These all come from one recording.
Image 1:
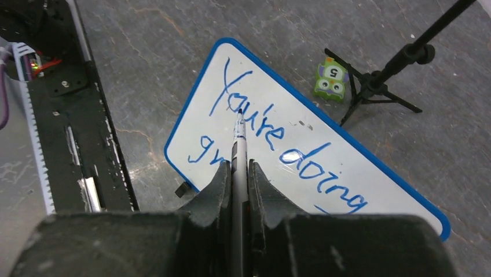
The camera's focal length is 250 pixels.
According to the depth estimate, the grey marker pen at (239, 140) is 6 in from the camera.
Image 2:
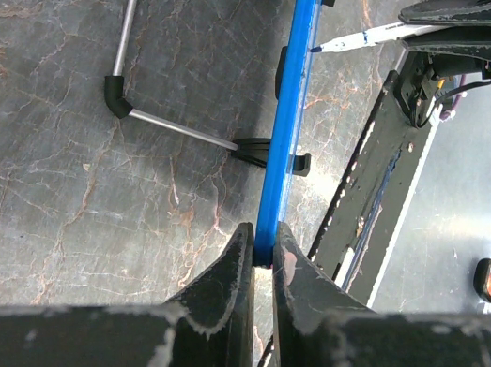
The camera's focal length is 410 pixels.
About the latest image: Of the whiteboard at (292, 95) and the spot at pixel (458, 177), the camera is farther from the spot at pixel (458, 177).
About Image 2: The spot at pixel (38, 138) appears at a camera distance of 9 in.
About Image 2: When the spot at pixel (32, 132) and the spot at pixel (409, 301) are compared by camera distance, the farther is the spot at pixel (409, 301).
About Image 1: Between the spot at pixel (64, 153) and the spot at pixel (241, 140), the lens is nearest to the spot at pixel (241, 140).
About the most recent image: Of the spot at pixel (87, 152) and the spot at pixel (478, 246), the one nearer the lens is the spot at pixel (87, 152).
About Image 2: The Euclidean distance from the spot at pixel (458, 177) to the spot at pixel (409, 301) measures 9 in.
